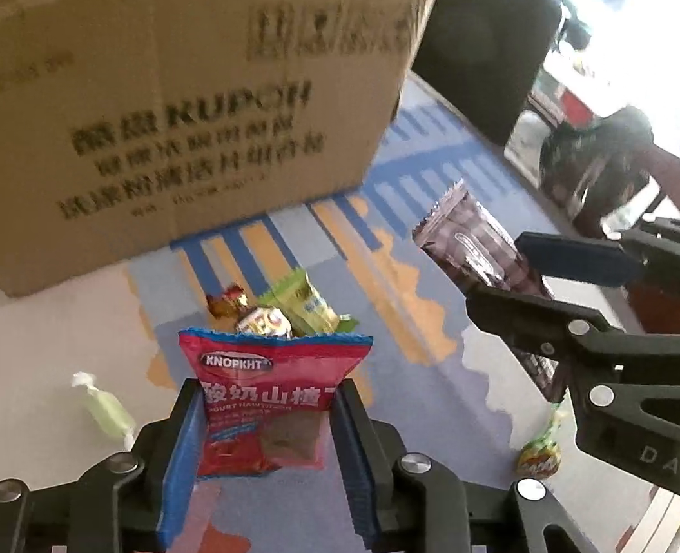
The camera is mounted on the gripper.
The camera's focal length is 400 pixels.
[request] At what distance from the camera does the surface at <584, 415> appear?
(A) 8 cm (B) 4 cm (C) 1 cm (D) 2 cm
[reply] A
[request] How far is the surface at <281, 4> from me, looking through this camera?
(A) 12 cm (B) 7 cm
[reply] A
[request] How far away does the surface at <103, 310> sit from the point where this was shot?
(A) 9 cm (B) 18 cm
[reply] B
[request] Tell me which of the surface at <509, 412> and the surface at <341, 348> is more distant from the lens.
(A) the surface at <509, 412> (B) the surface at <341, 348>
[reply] A
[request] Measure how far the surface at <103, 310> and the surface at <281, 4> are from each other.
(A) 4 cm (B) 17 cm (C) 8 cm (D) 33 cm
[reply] B
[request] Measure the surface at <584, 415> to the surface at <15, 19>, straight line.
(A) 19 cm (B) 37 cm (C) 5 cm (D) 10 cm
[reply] A
